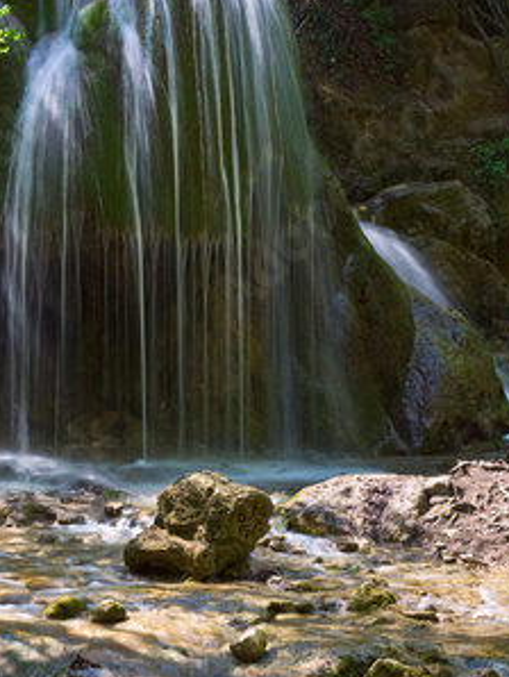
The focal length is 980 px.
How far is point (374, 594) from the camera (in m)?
5.883
